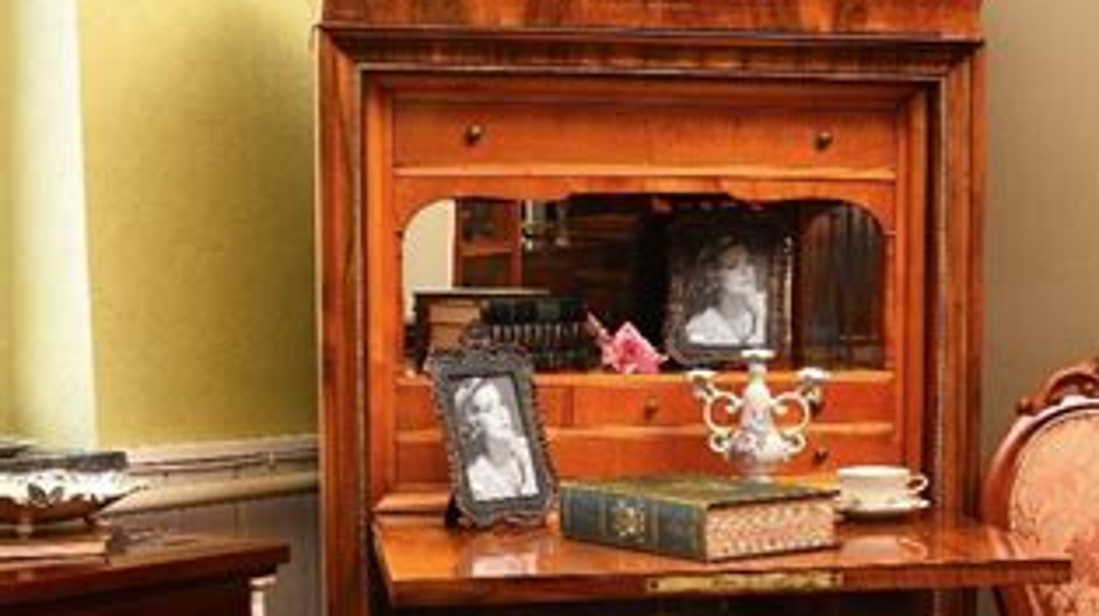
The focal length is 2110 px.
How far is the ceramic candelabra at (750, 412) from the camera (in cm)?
327.1
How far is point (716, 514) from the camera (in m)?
2.791
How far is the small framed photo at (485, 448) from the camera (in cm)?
310.7
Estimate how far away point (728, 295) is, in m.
3.398
